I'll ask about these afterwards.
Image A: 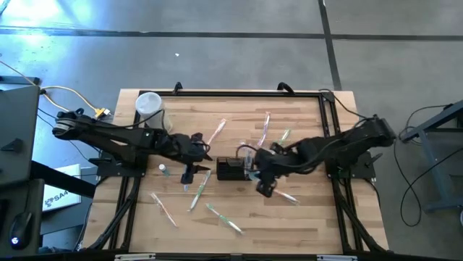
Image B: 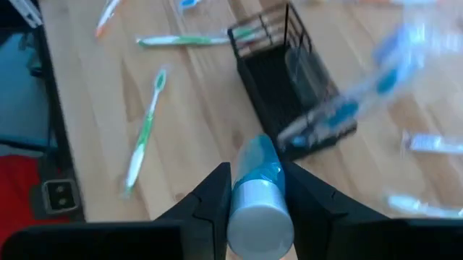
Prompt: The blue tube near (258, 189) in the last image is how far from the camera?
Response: 8.1 centimetres

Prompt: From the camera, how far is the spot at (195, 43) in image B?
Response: 36.1 centimetres

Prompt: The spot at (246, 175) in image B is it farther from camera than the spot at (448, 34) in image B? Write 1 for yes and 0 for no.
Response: 0

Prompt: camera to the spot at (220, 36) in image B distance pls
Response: 35.7 centimetres

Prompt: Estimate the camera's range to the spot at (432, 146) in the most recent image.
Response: 27.8 centimetres

